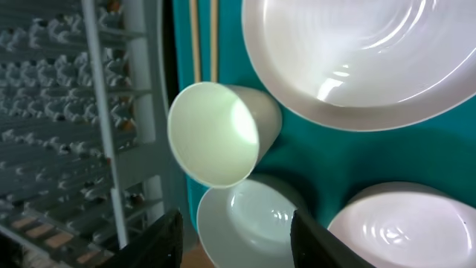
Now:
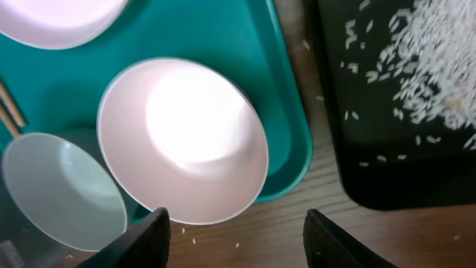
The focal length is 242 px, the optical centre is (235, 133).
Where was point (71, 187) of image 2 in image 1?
[228, 213]
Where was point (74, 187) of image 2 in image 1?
[230, 214]
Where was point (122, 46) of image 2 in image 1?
[361, 134]
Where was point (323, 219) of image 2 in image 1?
on the gripper
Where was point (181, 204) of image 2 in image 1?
out of view
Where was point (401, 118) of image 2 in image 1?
out of view
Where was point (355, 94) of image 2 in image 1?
out of view
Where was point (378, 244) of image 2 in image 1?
out of view
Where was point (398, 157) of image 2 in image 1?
out of view
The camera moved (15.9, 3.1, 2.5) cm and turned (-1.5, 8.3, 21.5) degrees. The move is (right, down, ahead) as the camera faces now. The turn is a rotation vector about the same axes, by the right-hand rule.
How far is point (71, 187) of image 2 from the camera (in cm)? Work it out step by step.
In image 1: (228, 213)
Lens distortion: small
With the camera's turn undone = (228, 213) rotated by (1.5, -8.3, -21.5) degrees = (222, 210)
Disparity in x = 222 - 71 = 151 px
Pixels from centre = 222 - 235 = -13 px
Depth = (focal length * move right - pixels from centre * move ahead) / disparity = (242 * 15.9 - (-13) * 2.5) / 151 = (3847.8 - (-32.5)) / 151 = 3880.3 / 151 = 25.7 cm
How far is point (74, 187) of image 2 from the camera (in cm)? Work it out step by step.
In image 1: (230, 214)
Lens distortion: small
With the camera's turn undone = (230, 214) rotated by (1.5, -8.3, -21.5) degrees = (225, 210)
Disparity in x = 225 - 74 = 151 px
Pixels from centre = 225 - 235 = -10 px
Depth = (focal length * move right - pixels from centre * move ahead) / disparity = (242 * 15.9 - (-10) * 2.5) / 151 = (3847.8 - (-25)) / 151 = 3872.8 / 151 = 25.6 cm
